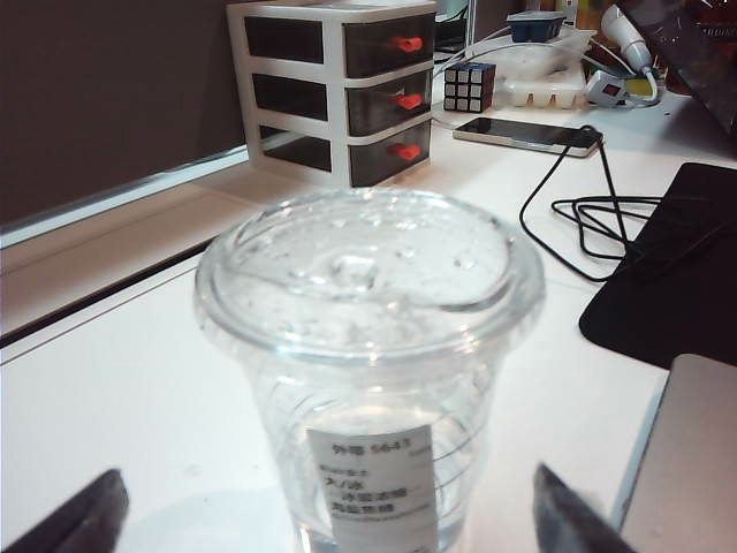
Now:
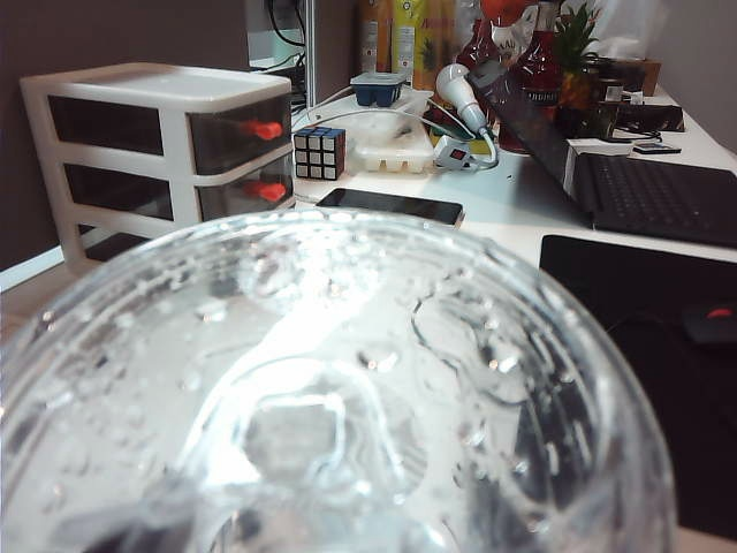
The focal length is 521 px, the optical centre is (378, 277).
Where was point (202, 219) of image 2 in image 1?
[348, 116]
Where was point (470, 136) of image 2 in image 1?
[630, 74]
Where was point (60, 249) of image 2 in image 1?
[246, 148]
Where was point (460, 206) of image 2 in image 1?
[599, 134]
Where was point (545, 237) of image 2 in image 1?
[684, 164]
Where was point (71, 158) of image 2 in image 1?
[258, 69]
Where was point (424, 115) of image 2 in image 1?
[584, 54]
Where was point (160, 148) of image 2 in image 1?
[321, 56]
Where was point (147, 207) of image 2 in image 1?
[310, 110]
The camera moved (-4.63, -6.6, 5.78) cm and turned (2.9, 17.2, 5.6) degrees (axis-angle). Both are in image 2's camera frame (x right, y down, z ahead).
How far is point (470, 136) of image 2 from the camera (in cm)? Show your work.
In image 1: (630, 74)
Lens distortion: small
With the camera's turn undone = (630, 74) rotated by (-2.9, -17.2, -5.6) degrees = (437, 106)
Disparity in x = 437 - 470 = -33 px
Pixels from centre = 437 - 378 = 59 px
Depth = (focal length · move right - pixels from centre · move ahead) / disparity = (521 · (-4.63) - 59 · 5.78) / (-33) = (-2412.23 - 341.02) / (-33) = -2753.25 / (-33) = 83.4 cm
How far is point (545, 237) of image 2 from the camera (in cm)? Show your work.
In image 1: (684, 164)
Lens distortion: small
With the camera's turn undone = (684, 164) rotated by (-2.9, -17.2, -5.6) degrees = (489, 184)
Disparity in x = 489 - 545 = -56 px
Pixels from centre = 489 - 378 = 111 px
Depth = (focal length · move right - pixels from centre · move ahead) / disparity = (521 · (-4.63) - 111 · 5.78) / (-56) = (-2412.23 - 641.58) / (-56) = -3053.81 / (-56) = 54.5 cm
